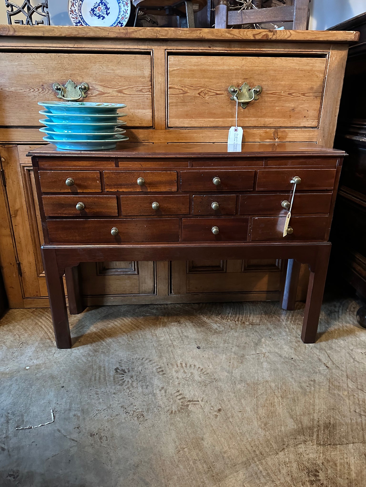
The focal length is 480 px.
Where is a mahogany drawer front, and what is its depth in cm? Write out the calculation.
Location: (105, 229)
Opposite edges: (48, 231), (178, 230)
Size in pixels = √((178 - 48)² + (231 - 230)²) = 130 px
True size ≈ 34.4 cm
Distance from the camera = focal length × true size / size in pixels = 480 × 34.4 / 130 = 127.0 cm
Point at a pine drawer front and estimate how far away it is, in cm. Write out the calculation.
Location: (228, 70)
Opposite edges: (168, 92), (323, 88)
Size in pixels = √((323 - 168)² + (92 - 88)²) = 155 px
True size ≈ 44.9 cm
Distance from the camera = focal length × true size / size in pixels = 480 × 44.9 / 155 = 139.0 cm
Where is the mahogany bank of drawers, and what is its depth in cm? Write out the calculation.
Location: (185, 211)
Opposite edges: (41, 216), (333, 201)
Size in pixels = √((333 - 41)² + (216 - 201)²) = 292 px
True size ≈ 77.1 cm
Distance from the camera = focal length × true size / size in pixels = 480 × 77.1 / 292 = 126.7 cm
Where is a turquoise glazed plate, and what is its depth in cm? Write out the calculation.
Location: (81, 107)
Opposite edges: (38, 103), (124, 107)
Size in pixels = √((124 - 38)² + (107 - 103)²) = 86 px
True size ≈ 21.7 cm
Distance from the camera = focal length × true size / size in pixels = 480 × 21.7 / 86 = 121.1 cm
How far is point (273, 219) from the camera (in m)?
1.292
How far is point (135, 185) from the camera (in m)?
1.238
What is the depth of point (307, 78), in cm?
139.5
